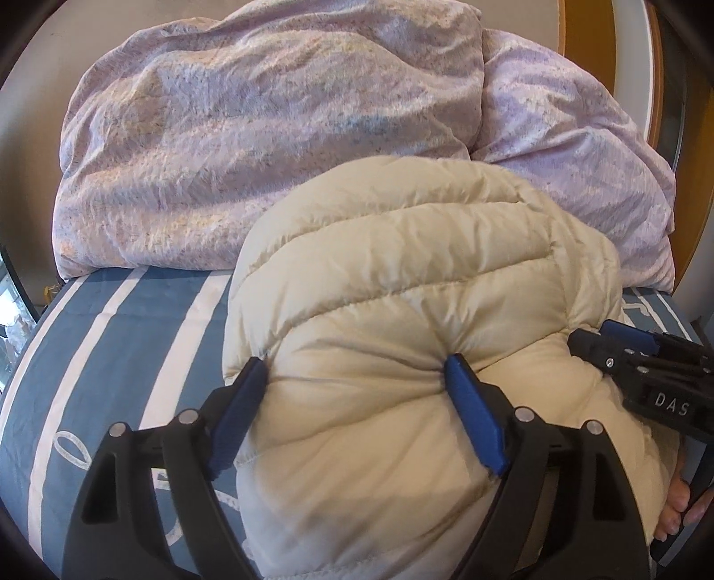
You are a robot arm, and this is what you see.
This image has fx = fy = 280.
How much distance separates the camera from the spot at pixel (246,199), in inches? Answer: 9.9 inches.
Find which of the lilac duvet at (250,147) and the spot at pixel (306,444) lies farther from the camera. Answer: The lilac duvet at (250,147) is further.
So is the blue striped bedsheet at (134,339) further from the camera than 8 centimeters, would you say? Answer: Yes
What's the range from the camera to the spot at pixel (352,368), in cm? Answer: The depth is 9.8 centimeters.
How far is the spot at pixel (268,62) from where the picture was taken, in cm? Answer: About 18.4 centimeters from the camera.
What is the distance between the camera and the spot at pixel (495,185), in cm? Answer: The camera is 14.8 centimeters from the spot at pixel (495,185).
